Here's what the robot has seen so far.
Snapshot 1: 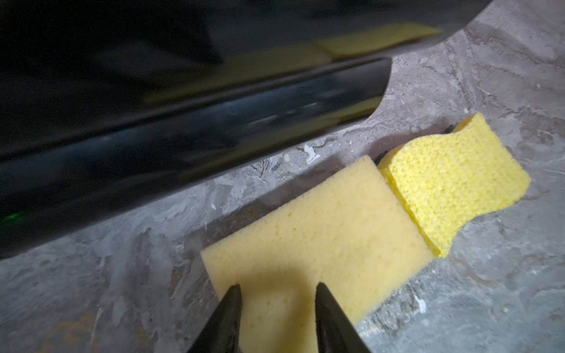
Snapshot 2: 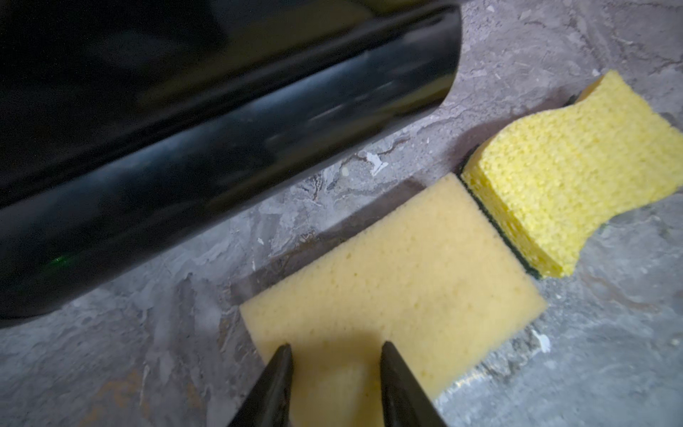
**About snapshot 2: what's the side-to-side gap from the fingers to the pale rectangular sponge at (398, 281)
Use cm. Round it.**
3 centimetres right

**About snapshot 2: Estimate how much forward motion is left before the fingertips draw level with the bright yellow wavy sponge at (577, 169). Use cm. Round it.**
6 centimetres

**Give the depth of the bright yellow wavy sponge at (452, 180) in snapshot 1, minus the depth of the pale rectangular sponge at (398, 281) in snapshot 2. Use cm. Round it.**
4 centimetres

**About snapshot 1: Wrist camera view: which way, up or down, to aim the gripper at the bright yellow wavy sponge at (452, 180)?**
up

